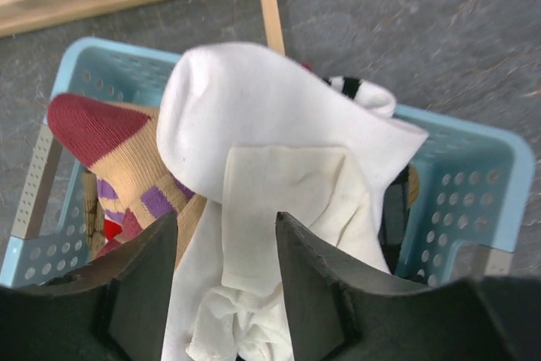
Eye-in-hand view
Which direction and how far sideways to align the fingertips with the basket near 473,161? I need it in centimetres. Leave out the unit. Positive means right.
16.1

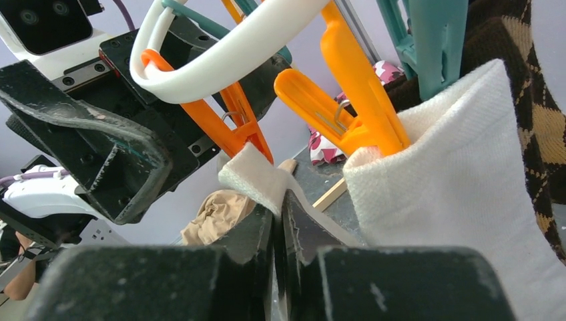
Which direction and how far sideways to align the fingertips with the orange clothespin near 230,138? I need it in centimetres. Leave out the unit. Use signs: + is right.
-2.4

